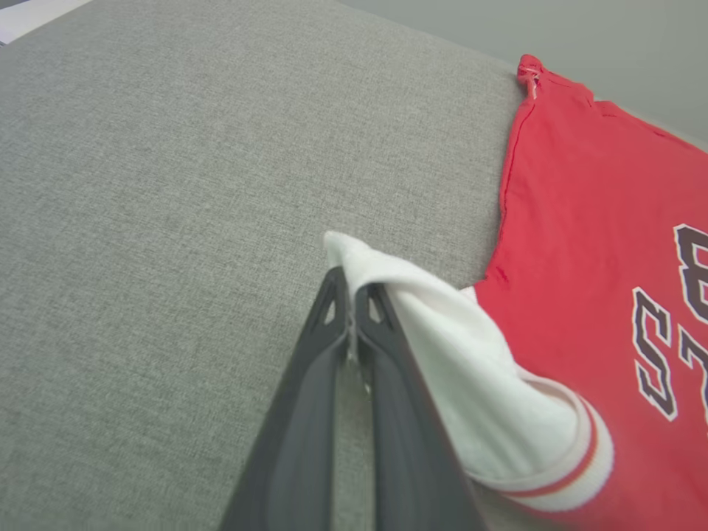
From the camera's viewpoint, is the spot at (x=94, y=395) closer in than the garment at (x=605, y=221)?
Yep

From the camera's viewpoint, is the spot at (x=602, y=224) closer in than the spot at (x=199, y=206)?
Nope

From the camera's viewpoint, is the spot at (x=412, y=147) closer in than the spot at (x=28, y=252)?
Nope

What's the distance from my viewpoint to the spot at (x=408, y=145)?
23.5 centimetres

